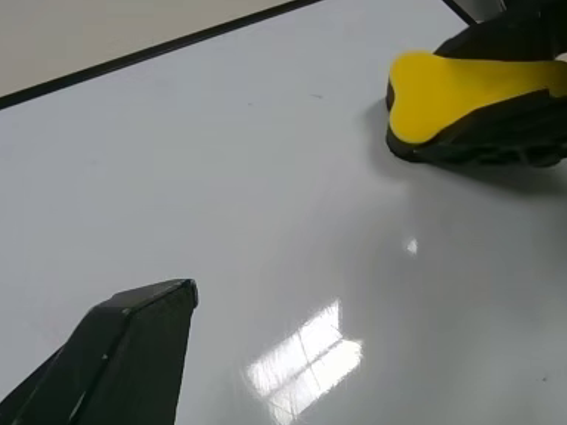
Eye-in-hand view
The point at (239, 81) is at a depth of 9in.
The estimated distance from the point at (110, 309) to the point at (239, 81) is 6in.
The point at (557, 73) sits 8in from the camera.
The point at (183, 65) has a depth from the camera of 9in.
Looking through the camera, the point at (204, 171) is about 8in away.
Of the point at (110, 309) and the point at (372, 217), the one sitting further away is the point at (372, 217).
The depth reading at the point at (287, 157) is 8in.
